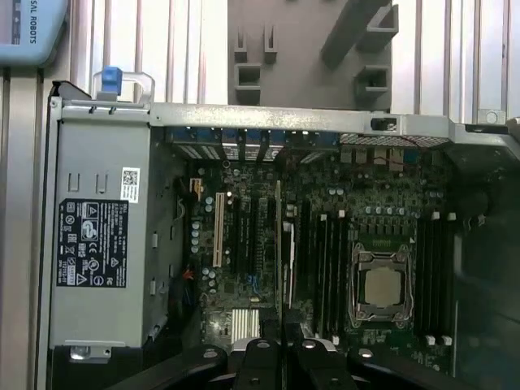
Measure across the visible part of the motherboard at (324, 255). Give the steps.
True size: about 31.8 cm
Edges: (187, 251), (448, 260)
Size in pixels = sqrt((448 - 187)^2 + (260 - 251)^2) = 261 px
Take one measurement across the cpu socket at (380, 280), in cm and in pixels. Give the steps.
True size: about 8.3 cm
Edges: (380, 320), (381, 251)
Size in pixels = sqrt((381 - 380)^2 + (320 - 251)^2) = 69 px
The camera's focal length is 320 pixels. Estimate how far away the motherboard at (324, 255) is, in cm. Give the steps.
Depth = focal length * true size / size in pixels = 320 * 31.8 / 261 = 39.0 cm
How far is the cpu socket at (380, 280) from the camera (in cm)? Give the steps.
Depth = focal length * true size / size in pixels = 320 * 8.3 / 69 = 38.5 cm
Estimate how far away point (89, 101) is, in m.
0.234
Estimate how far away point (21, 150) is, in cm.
39.2
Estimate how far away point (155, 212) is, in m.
0.261
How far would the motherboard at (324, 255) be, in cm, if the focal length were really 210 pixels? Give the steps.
Depth = focal length * true size / size in pixels = 210 * 31.8 / 261 = 25.6 cm
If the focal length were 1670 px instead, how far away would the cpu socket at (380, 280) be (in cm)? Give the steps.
Depth = focal length * true size / size in pixels = 1670 * 8.3 / 69 = 200.9 cm
